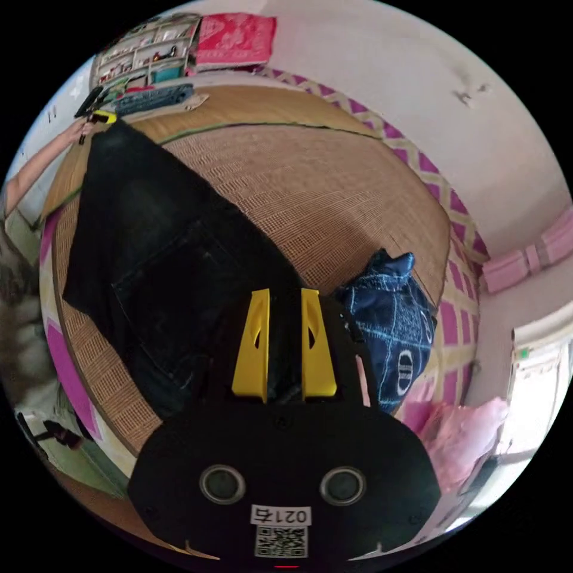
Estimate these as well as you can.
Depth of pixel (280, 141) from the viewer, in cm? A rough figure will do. It's roughly 50 cm from the lens.
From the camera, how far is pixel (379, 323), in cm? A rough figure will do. It's about 29 cm away.
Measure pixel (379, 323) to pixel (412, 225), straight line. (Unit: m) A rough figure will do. My estimate is 0.64 m.
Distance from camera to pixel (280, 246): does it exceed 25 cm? yes
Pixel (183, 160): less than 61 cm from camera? yes
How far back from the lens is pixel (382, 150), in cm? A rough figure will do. 91 cm.
